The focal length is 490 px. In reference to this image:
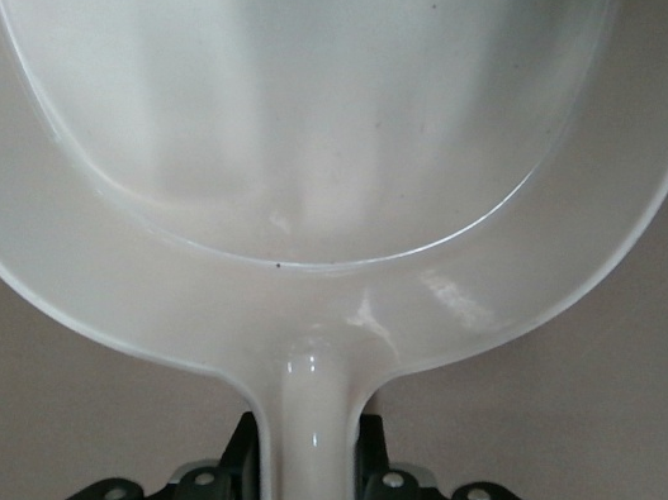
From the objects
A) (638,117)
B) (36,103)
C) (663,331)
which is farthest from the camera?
(663,331)

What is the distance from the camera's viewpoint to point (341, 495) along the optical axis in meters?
0.14

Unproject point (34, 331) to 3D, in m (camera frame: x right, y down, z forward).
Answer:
(-0.125, 0.034, 0.204)

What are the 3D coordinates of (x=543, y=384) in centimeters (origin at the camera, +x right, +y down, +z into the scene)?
(8.9, 5.8, 20.5)

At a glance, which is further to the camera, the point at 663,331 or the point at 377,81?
the point at 663,331

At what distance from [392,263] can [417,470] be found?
8.0 cm

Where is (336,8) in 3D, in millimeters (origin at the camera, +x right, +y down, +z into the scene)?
(1, -79, 163)

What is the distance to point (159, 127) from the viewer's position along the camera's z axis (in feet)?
0.57

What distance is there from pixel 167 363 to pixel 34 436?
0.412 feet

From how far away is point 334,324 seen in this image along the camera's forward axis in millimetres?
164

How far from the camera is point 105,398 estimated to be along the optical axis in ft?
0.69

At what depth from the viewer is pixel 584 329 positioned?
199 millimetres

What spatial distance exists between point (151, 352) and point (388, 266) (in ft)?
0.28

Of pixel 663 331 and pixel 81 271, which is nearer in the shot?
pixel 81 271

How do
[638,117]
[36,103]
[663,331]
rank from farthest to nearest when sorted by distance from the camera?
[663,331] > [36,103] > [638,117]

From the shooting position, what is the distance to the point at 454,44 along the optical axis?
0.545 feet

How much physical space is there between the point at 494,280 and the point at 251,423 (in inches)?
3.52

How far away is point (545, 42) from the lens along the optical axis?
0.16 m

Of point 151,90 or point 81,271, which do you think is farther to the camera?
point 151,90

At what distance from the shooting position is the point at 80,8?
164mm

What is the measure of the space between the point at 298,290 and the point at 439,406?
0.282 feet

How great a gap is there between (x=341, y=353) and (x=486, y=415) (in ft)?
0.30

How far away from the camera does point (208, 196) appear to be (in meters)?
0.18
